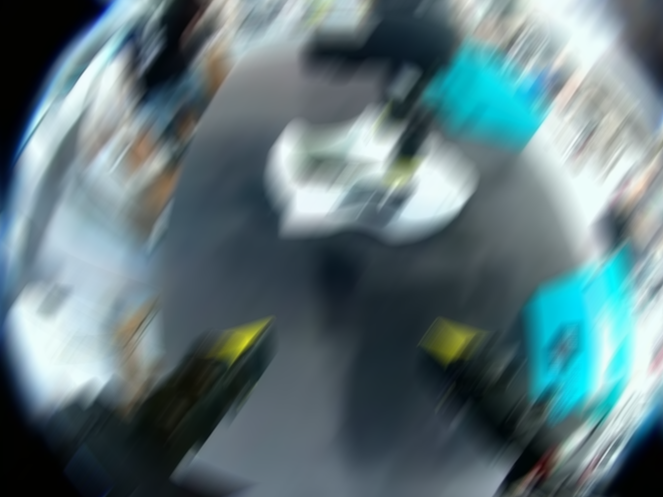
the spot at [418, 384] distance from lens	24.2cm
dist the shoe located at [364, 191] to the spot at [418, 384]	25.9cm
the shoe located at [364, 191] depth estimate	24.7cm
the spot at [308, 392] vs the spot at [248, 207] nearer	The spot at [308, 392]
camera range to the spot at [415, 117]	12.6cm
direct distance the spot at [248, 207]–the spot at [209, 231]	7.6cm
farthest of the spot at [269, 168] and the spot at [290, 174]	The spot at [269, 168]
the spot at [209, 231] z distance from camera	30.2cm
